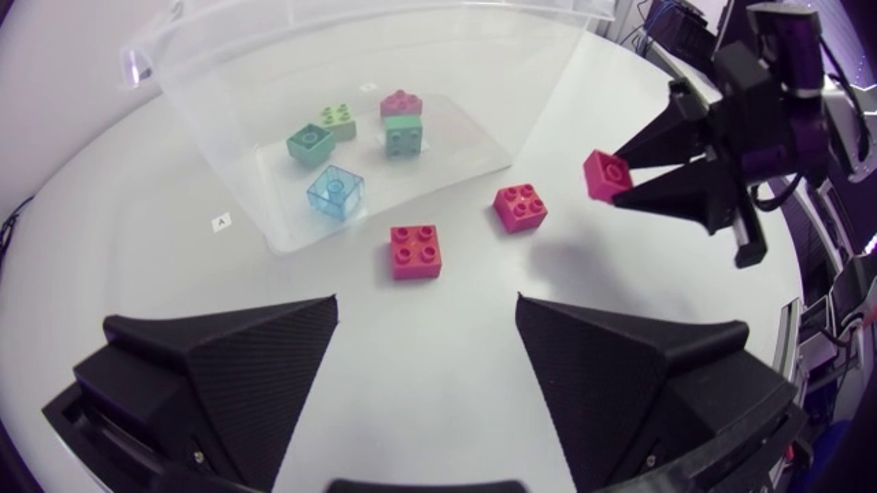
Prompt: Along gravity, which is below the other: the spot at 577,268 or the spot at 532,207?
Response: The spot at 577,268

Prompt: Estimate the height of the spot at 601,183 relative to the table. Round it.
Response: 0.07 metres

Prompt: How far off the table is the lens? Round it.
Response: 0.20 metres

